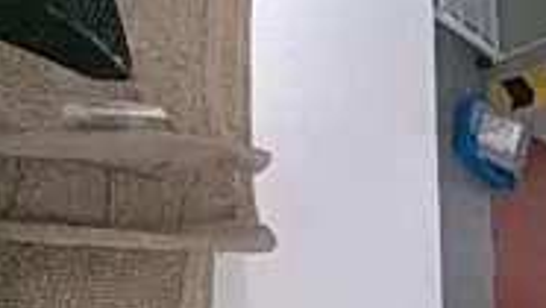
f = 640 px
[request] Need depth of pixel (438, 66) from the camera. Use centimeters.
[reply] 204.2 cm from the camera.
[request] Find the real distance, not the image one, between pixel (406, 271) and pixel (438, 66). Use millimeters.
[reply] roughly 1783 mm
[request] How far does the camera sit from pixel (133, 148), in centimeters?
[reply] Approximately 23.4 cm.
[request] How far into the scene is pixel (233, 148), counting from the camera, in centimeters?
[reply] About 26.0 cm from the camera.
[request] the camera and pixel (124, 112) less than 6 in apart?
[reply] No
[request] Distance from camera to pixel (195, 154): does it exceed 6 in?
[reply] Yes
